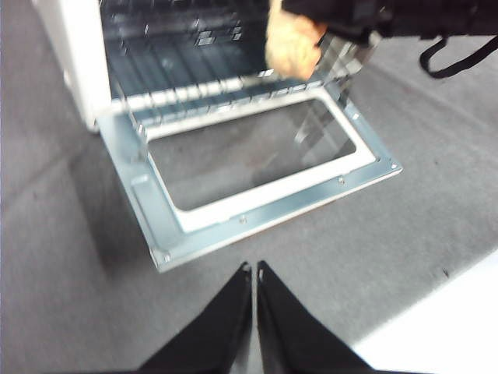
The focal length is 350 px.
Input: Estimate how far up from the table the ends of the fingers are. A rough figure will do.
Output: The tips are 0.21 metres up.
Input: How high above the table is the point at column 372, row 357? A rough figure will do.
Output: It's 0.00 metres up.
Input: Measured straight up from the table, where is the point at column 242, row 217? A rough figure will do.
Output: It's 0.05 metres up.
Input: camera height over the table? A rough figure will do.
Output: It's 0.33 metres up.
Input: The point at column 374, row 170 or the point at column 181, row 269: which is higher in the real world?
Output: It's the point at column 374, row 170.
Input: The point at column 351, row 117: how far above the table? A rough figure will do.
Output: It's 0.04 metres up.
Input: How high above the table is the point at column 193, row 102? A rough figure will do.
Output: It's 0.04 metres up.
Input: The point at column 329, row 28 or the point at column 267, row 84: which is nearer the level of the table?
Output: The point at column 267, row 84 is lower.
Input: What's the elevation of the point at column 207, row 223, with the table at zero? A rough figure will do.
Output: Its height is 0.05 metres.
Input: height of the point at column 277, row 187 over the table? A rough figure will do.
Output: Its height is 0.05 metres.
